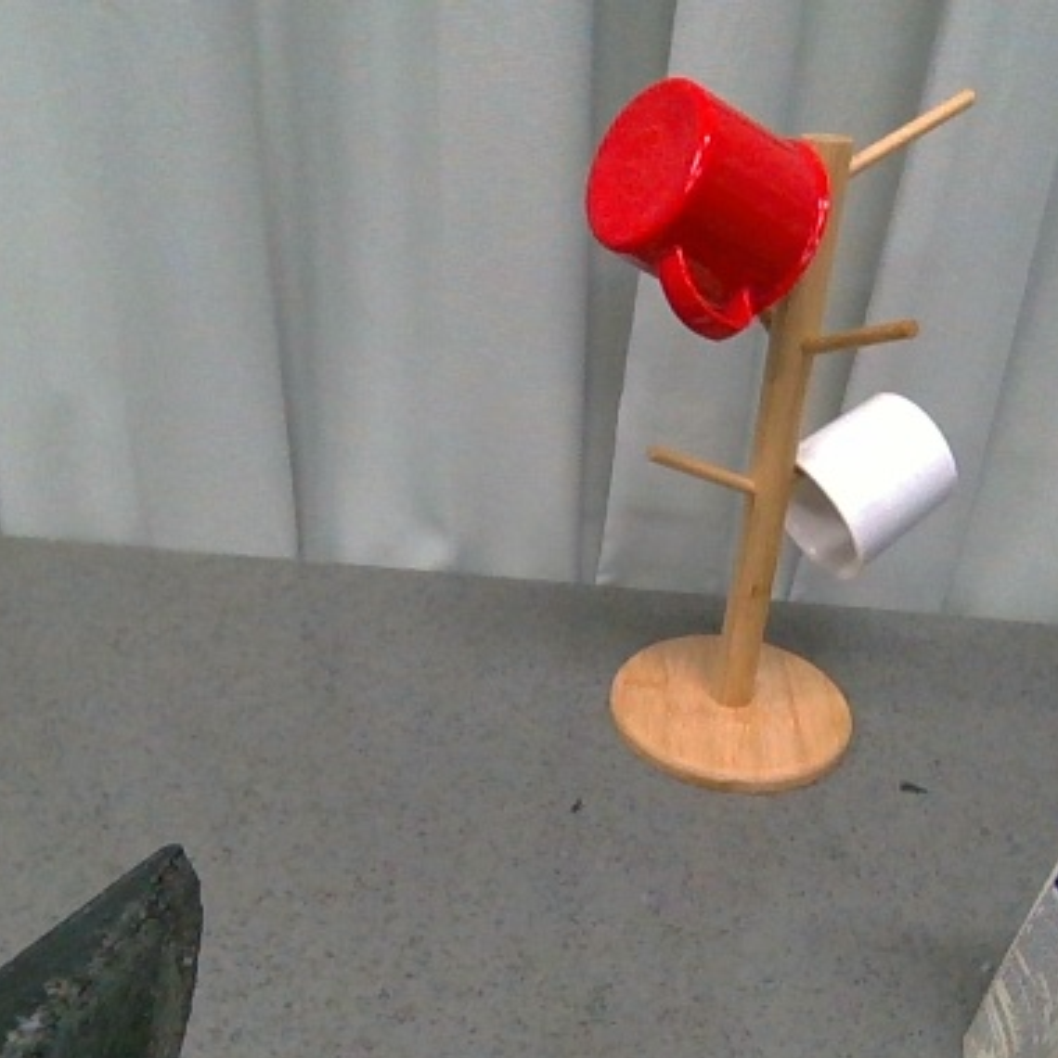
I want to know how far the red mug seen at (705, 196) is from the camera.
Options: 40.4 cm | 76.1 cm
40.4 cm
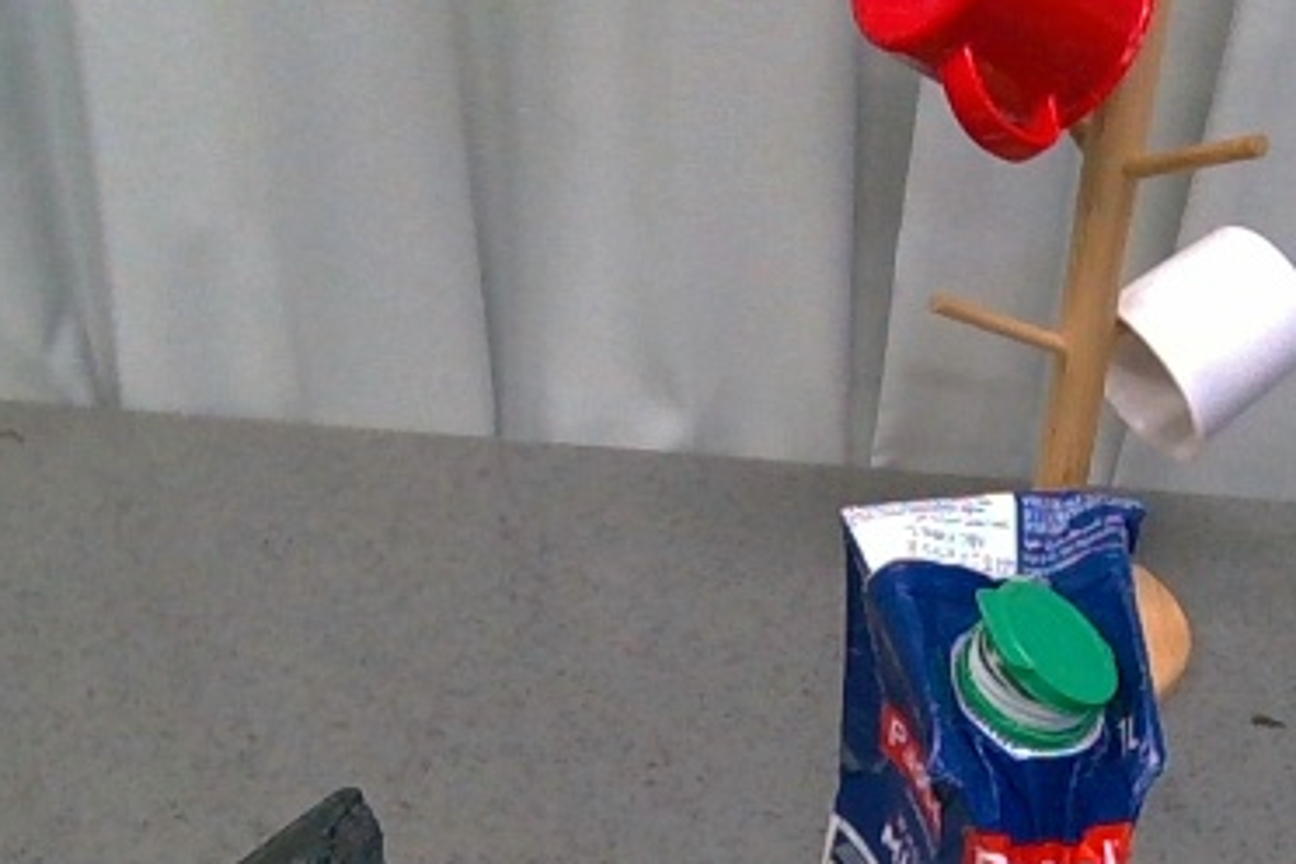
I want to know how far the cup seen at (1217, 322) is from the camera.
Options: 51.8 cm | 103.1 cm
51.8 cm
